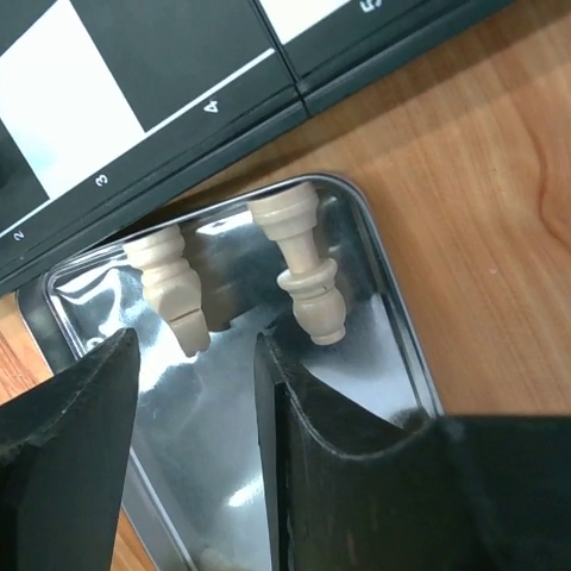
- How far in the gripper's pointing direction does the board at (113, 98) lie beyond the fingertips in cm? Number only.
= 2.8
- Am I, at my fingertips, closer than 4 centimetres to the silver tray at (193, 504)? (Y/N)
= N
- sideways move needed to align with the board at (113, 98) in cm?
= 1.8 left
